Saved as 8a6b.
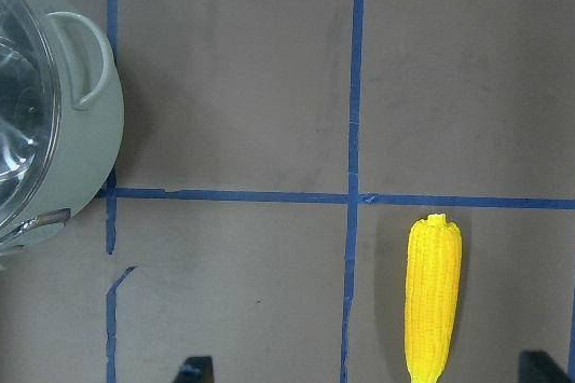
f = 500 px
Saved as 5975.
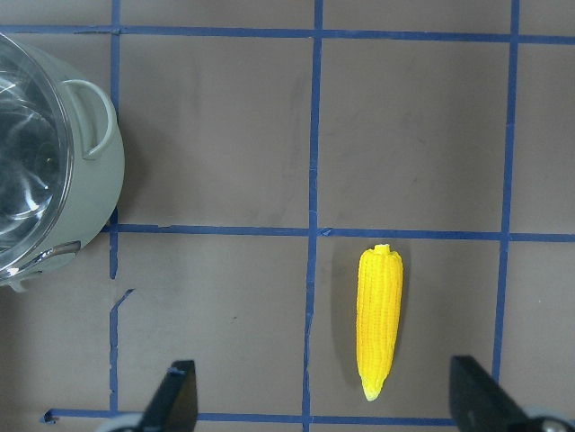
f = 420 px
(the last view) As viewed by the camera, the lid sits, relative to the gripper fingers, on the left.
